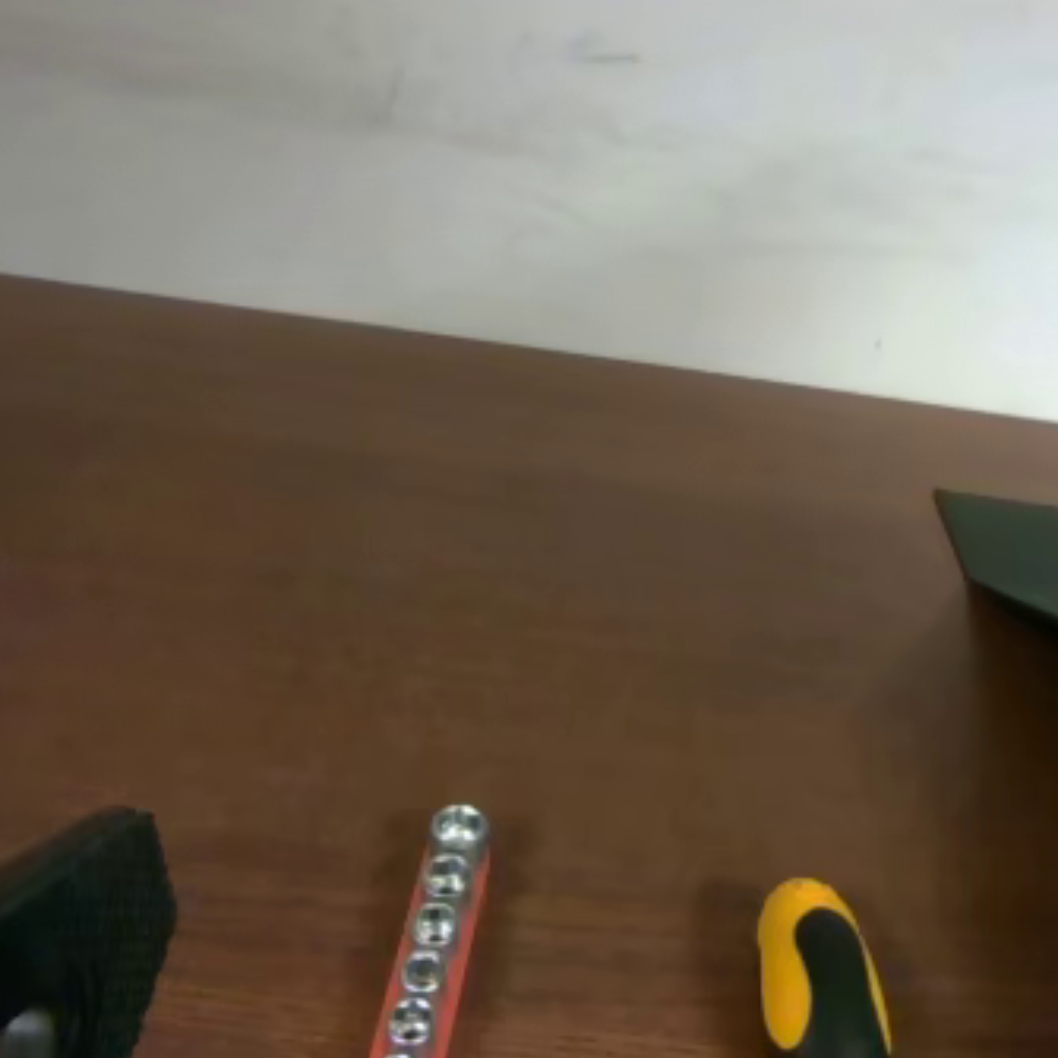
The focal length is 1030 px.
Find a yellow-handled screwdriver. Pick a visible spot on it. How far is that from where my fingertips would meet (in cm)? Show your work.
Where the fingertips would meet: at (650, 858), depth: about 9.5 cm
Yellow-handled screwdriver: at (822, 983), depth: about 24.3 cm
Ahead = object depth - fingertip depth = 24.3 - 9.5 = 14.8 cm
Right of the fingertips: about 3.9 cm
Down from the fingertips: about 8.2 cm
Total distance = sqrt(ahead^2 + right^2 + down^2) = sqrt(14.8^2 + 3.9^2 + 8.2^2) = 17.4 cm
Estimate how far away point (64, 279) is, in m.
0.606
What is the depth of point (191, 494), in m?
0.433
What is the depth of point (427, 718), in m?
0.342
